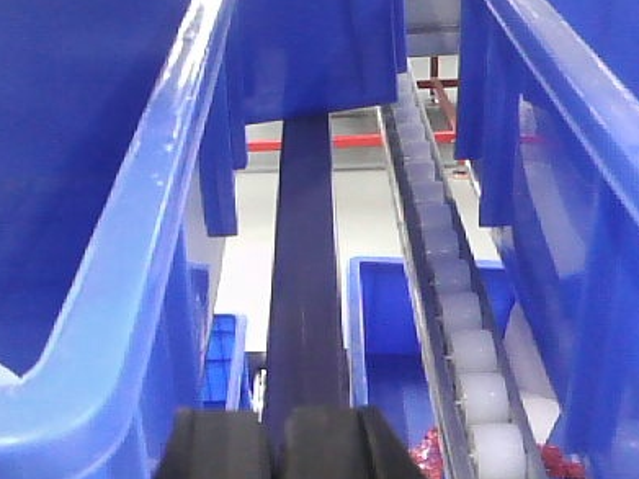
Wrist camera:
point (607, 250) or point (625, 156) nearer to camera Point (625, 156).
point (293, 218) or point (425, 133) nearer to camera Point (293, 218).
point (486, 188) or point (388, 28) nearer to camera Point (486, 188).
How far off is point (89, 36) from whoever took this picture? 57.8 cm.
